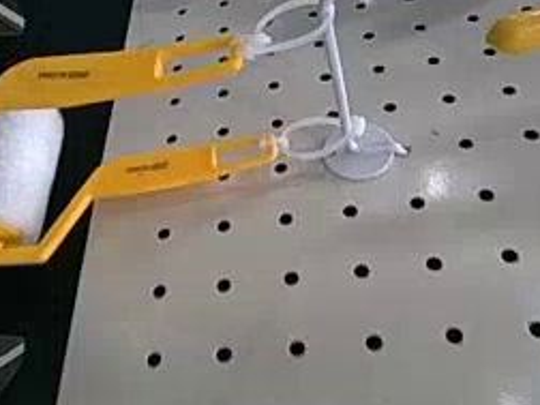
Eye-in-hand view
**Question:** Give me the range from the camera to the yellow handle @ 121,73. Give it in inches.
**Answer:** 6.2in

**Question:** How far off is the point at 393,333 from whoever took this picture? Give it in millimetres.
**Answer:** 184mm

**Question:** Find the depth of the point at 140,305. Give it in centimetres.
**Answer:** 20.3cm

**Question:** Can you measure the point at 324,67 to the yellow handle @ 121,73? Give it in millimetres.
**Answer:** 139mm

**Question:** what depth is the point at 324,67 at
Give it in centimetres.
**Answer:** 26.5cm

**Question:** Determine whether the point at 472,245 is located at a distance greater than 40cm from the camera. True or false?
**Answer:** false

